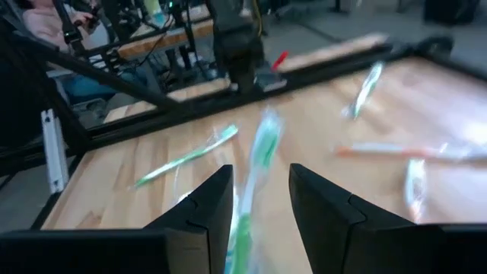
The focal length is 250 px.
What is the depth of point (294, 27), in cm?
393.4
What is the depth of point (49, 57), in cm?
40.9
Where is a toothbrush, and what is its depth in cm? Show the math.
Position in the image: (229, 132)
Edges: (136, 187), (236, 128)
Apparent size = sqrt((236 - 136)^2 + (187 - 128)^2) = 116 px
Actual size ≈ 19.0 cm
Depth = focal length * actual size / apparent size = 250 * 19.0 / 116 = 40.9 cm
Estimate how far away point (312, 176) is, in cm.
9.4
